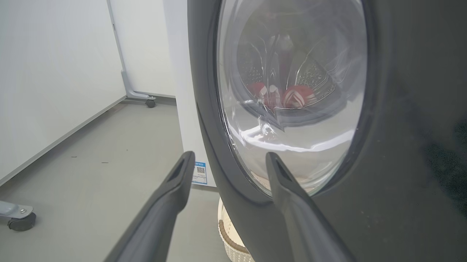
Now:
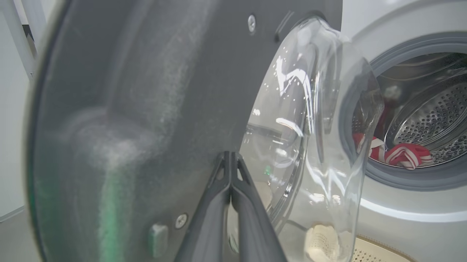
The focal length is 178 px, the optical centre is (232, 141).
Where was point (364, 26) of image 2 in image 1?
out of view
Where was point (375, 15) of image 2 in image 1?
out of view
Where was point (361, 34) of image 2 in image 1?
out of view
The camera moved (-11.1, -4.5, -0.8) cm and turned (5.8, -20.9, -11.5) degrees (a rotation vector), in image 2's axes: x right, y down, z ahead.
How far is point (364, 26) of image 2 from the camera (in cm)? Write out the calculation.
Match in image 1: out of view, so can't triangulate
Estimated depth ≈ 32.8 cm
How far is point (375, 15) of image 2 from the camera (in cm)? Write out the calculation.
Match in image 1: out of view, so can't triangulate
Estimated depth ≈ 31.4 cm
